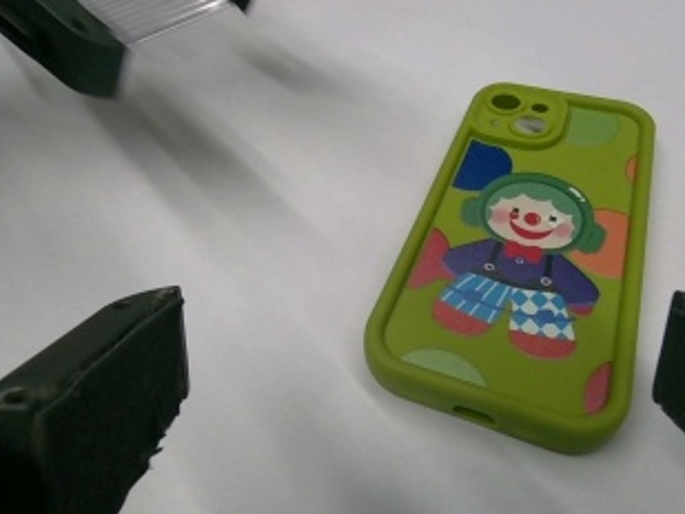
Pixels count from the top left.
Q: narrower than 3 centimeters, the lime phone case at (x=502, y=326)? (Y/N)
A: N.
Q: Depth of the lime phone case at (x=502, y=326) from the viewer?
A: 14.3 centimeters.
